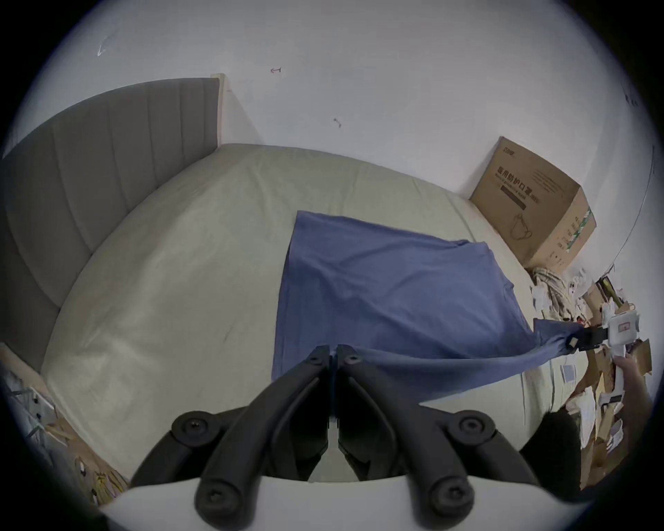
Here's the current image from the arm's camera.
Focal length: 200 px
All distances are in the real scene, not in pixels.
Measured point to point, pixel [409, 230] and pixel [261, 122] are 85.6 centimetres apart.
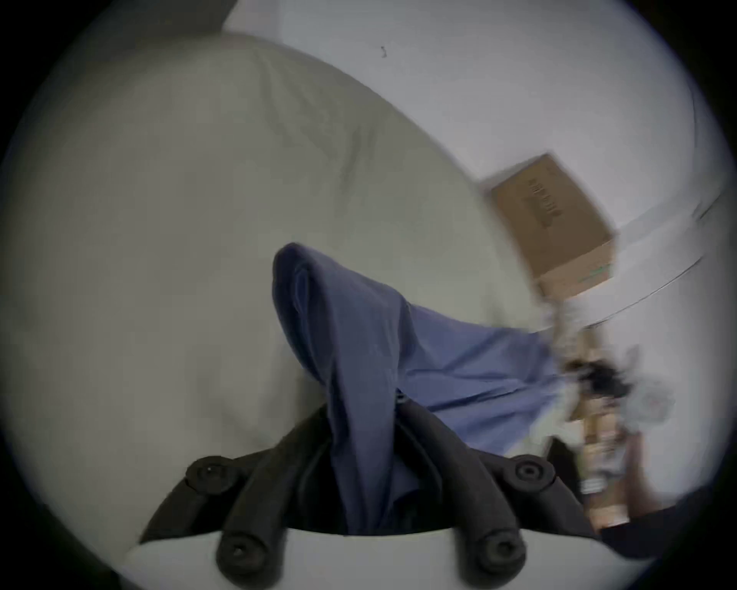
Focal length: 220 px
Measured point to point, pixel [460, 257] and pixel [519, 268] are 61.8 centimetres apart.
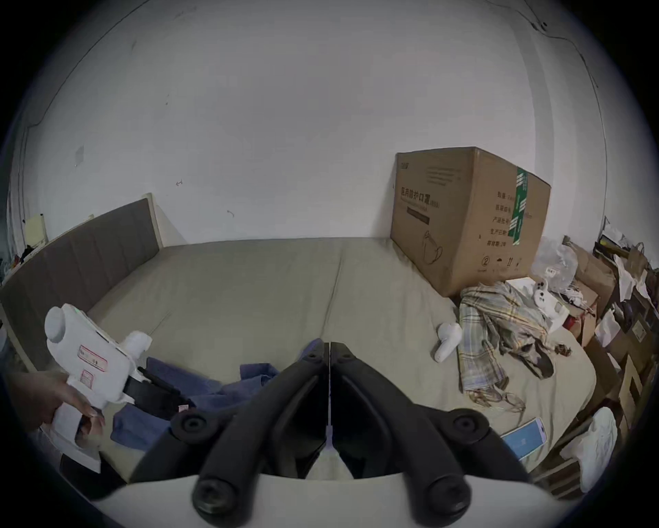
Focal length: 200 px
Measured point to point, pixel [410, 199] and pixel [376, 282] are 45.4 centimetres apart.
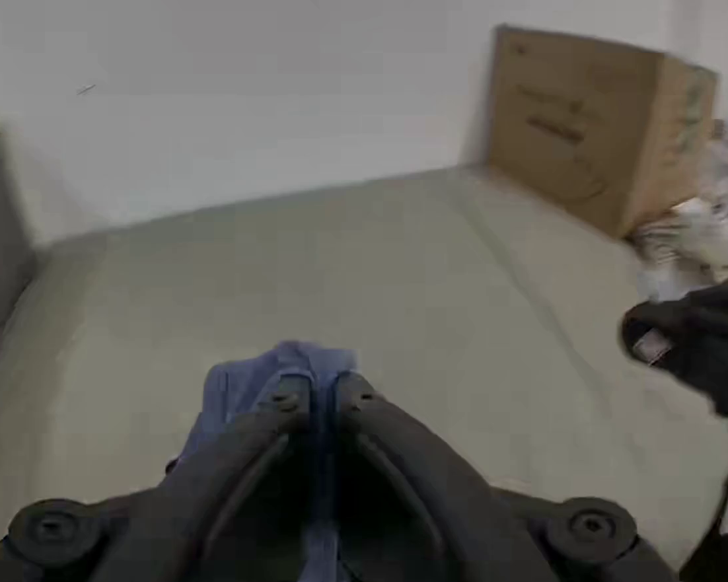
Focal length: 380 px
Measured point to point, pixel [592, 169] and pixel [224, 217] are 102.3 centimetres apart.
